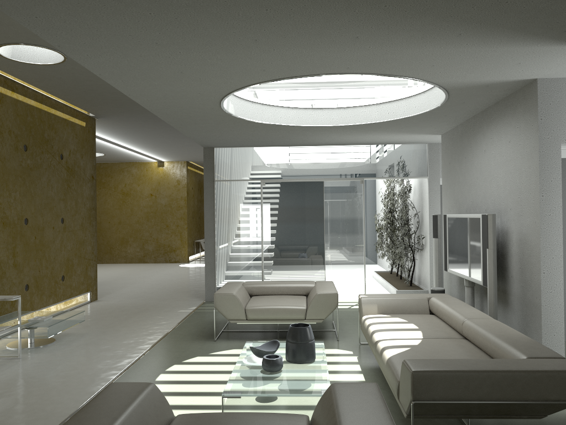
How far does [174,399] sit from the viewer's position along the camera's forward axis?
3.98 m

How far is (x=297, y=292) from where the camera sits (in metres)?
6.51

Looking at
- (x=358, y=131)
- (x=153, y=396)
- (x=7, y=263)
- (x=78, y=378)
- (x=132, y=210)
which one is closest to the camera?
(x=153, y=396)

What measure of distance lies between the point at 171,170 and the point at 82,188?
7563 mm

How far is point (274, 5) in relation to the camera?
2846mm

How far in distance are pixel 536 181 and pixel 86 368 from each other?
15.3 feet

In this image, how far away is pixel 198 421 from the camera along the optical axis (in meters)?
2.52

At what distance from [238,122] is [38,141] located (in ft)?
9.80

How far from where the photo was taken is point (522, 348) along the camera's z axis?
10.6 feet

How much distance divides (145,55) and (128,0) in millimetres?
940

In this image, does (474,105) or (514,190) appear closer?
(514,190)

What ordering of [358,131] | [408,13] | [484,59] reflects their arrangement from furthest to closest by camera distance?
[358,131] → [484,59] → [408,13]

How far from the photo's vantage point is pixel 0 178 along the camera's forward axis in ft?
20.1

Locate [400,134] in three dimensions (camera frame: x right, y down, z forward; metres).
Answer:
(1.81, -1.19, 7.54)

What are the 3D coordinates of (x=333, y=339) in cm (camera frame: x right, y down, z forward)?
(60, 151, 584)

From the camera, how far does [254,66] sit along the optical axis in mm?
3996

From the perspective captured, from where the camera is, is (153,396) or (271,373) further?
(271,373)

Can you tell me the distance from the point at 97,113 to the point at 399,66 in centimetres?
611

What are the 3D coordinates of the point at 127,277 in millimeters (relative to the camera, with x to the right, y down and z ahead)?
(-3861, 1618, 12208)

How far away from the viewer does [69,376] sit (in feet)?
15.1

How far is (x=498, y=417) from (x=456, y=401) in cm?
38

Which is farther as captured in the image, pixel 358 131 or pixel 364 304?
pixel 358 131

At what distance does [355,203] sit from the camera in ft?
27.7
